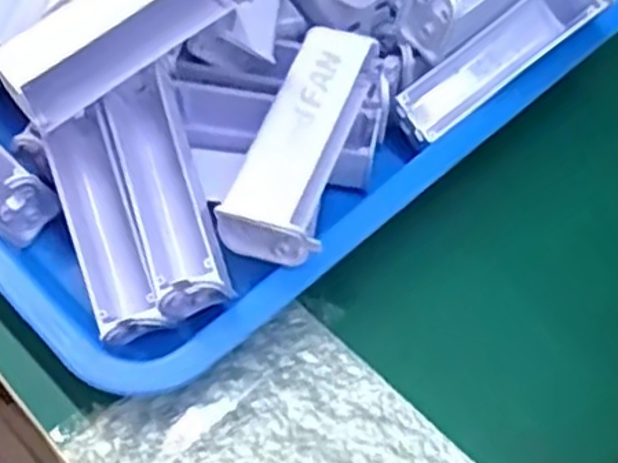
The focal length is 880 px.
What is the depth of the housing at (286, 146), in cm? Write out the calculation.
Edges: (330, 28), (256, 259)
Actual size ≈ 9.9 cm
Size in pixels = √((330 - 256)² + (259 - 28)²) = 243 px
Depth = focal length · actual size / size in pixels = 880 · 9.9 / 243 = 35.9 cm
